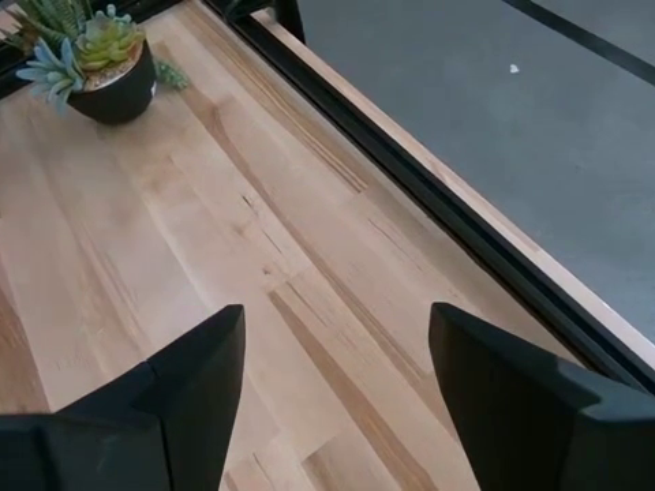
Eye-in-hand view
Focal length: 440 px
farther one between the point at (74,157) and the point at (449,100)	The point at (449,100)
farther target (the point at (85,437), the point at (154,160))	The point at (154,160)
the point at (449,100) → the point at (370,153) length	142.4 cm
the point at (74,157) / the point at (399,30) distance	176.8 cm
